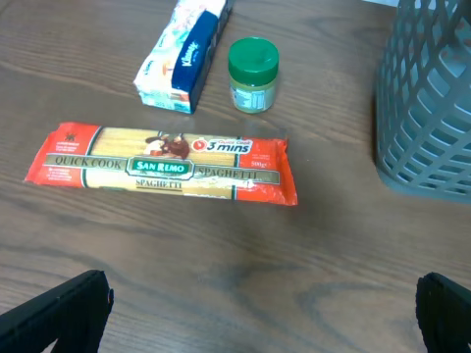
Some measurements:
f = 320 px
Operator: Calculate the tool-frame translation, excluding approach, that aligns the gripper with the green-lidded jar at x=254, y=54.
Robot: Left: 0.4 inches, up: 1.3 inches.
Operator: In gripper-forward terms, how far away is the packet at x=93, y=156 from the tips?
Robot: About 11.1 inches.
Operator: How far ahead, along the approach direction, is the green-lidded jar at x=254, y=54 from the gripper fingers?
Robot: About 14.2 inches.
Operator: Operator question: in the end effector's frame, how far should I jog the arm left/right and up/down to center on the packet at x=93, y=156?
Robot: Left: 8.0 inches, down: 2.9 inches.
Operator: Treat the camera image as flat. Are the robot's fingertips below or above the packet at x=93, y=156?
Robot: Below.
